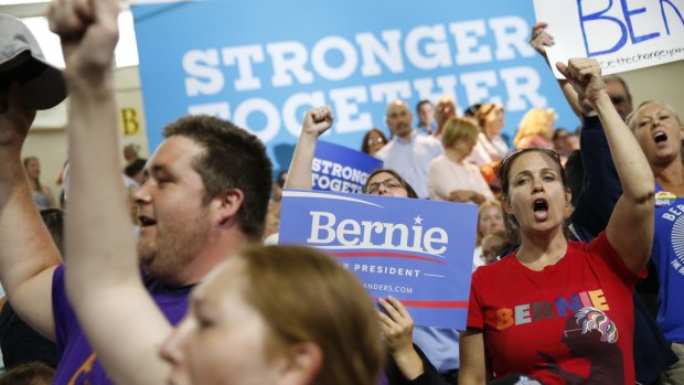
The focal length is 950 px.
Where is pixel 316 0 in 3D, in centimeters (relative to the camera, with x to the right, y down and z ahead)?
(-32, -235, 1162)

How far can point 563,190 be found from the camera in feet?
11.0

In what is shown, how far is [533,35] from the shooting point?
14.1 feet

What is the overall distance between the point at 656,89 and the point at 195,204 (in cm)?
878

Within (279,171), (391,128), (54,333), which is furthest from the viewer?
(279,171)

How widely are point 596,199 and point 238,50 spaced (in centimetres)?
826

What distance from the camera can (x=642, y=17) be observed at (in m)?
4.45

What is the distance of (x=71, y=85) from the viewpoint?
133 cm

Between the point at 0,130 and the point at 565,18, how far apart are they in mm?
3041

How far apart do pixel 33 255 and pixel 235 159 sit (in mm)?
526

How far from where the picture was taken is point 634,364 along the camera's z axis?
10.7ft

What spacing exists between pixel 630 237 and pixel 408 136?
6078 millimetres

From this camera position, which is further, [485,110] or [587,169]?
[485,110]

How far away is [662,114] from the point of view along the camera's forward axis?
4070 mm

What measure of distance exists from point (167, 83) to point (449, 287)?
27.8 feet

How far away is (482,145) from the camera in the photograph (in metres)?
9.62

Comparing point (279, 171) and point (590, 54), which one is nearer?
point (590, 54)

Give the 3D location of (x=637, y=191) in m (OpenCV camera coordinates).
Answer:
(0.93, 0.00, 3.00)

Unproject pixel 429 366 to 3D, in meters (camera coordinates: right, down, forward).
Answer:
(0.28, 0.56, 3.06)

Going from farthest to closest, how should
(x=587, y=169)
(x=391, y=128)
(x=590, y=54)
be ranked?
(x=391, y=128), (x=590, y=54), (x=587, y=169)

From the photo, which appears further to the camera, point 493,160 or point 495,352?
point 493,160

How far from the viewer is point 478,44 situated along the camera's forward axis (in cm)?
1167

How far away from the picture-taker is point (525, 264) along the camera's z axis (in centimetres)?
329
